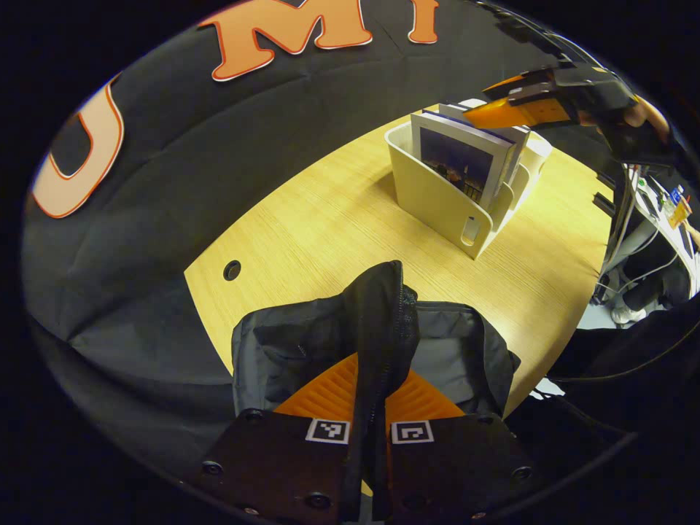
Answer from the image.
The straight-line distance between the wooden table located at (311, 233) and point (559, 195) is 66.3 centimetres.
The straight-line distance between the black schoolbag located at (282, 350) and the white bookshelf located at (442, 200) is 38.2 centimetres.
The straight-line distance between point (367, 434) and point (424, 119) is 39.7 centimetres.
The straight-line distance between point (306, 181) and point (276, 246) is 23.0 centimetres.
